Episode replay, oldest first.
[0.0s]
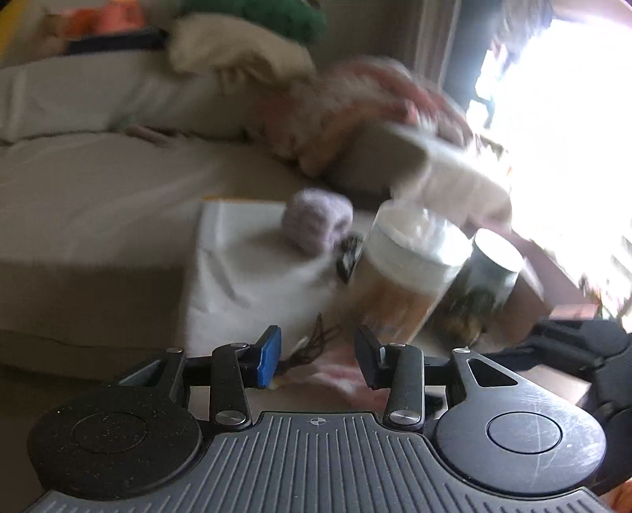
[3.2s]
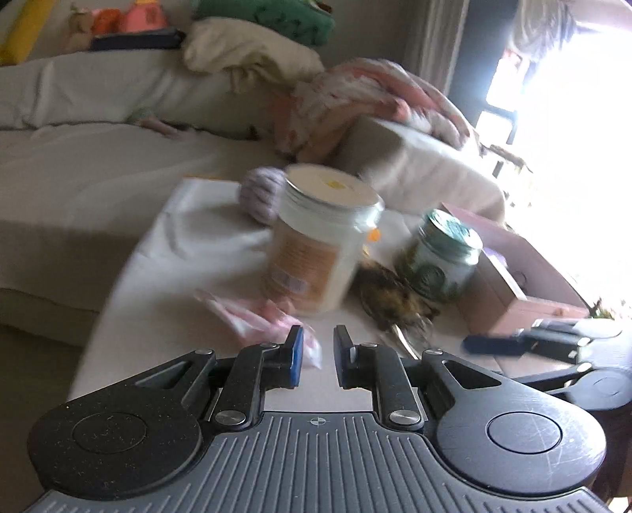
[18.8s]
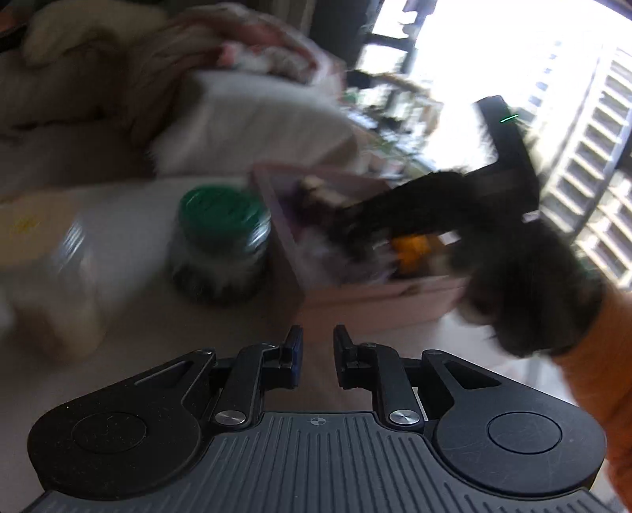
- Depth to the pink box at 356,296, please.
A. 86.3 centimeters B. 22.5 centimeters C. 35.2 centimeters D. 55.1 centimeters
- B
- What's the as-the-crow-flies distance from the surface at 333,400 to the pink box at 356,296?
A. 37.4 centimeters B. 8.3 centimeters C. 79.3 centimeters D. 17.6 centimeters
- B
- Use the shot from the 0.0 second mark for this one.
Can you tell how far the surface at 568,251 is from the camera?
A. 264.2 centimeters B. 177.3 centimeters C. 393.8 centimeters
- B
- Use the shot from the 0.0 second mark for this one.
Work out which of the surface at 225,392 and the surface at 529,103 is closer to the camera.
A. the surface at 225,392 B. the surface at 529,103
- A
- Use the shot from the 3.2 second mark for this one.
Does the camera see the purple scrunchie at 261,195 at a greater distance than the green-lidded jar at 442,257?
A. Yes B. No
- A
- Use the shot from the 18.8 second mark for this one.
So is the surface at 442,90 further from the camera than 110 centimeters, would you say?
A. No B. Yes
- B
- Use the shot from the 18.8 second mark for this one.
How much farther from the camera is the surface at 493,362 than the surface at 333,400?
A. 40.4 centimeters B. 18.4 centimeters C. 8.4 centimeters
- C
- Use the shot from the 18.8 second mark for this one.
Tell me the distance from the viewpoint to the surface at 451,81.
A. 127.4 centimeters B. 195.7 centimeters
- B
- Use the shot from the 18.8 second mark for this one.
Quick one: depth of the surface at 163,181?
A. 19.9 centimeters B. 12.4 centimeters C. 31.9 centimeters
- C
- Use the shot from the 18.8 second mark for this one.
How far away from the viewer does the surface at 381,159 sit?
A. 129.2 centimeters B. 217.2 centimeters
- B
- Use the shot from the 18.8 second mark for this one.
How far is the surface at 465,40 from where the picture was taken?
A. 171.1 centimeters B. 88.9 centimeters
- A
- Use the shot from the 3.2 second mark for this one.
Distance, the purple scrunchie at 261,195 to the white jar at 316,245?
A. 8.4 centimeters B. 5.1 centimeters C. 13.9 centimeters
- C
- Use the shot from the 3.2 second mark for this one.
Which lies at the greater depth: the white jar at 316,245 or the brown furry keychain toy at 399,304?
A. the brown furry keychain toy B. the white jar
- A
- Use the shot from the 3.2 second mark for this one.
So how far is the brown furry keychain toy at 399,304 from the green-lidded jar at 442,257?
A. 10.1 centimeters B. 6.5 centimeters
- B
